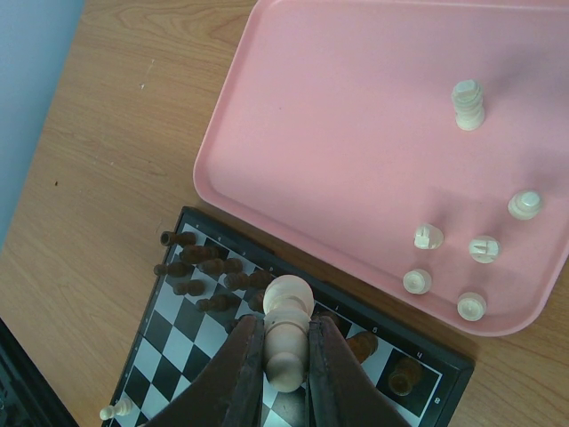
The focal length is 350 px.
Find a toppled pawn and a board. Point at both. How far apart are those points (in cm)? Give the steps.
Toppled pawn: at (194, 288), depth ~ 32.4 cm
Board: at (179, 338), depth ~ 33.5 cm
Offset in the image plane ~ 5.4 cm
Depth offset = 33.5 - 32.4 = 1.1 cm
Straight-line distance = sqrt(offset in the image plane**2 + depth offset**2) = sqrt(5.4**2 + 1.1**2) = 5.5 cm
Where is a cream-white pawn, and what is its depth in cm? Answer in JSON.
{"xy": [289, 300], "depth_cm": 10.6}
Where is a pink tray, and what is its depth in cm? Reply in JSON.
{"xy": [334, 149], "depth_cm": 29.0}
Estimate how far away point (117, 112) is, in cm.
45.9
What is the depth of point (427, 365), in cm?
22.3
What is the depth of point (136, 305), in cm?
39.4
